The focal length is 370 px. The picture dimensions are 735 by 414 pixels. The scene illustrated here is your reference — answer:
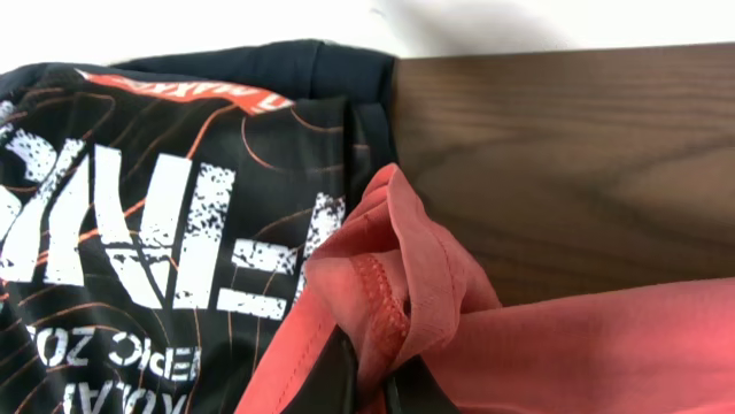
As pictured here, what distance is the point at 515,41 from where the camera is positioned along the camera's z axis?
0.826 feet

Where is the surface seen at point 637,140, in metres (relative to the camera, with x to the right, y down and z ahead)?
(0.162, -0.040, 0.224)

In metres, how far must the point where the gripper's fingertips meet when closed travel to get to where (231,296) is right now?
0.055

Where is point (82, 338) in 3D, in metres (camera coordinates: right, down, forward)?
(-0.095, 0.043, 0.122)

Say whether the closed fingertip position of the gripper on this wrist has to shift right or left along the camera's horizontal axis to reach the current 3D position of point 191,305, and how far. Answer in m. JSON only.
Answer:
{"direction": "left", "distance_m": 0.059}

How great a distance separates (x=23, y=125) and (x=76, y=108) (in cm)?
2.0

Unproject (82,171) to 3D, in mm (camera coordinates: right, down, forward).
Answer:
(-99, -12, 127)

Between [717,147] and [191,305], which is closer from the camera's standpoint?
[191,305]

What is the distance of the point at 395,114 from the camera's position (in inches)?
10.54

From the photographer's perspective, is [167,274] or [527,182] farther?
[527,182]

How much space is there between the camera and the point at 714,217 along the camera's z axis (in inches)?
7.93

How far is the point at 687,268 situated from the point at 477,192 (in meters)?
0.116

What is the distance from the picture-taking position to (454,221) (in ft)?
0.760

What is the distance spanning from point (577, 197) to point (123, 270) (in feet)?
0.749

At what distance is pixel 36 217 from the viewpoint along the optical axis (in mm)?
126

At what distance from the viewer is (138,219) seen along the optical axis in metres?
0.120

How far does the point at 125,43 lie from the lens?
295 mm

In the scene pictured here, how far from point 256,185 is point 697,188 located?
0.780 feet

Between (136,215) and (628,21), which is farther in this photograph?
(628,21)

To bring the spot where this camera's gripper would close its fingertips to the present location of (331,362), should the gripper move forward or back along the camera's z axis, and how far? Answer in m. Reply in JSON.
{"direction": "back", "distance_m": 0.026}

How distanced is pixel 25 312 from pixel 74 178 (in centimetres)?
4.6

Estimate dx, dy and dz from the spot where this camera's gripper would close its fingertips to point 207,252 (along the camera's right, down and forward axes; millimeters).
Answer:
(-53, -19, 28)

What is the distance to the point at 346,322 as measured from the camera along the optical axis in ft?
0.269

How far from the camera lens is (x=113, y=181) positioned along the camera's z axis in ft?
0.405

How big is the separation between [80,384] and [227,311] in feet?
0.171
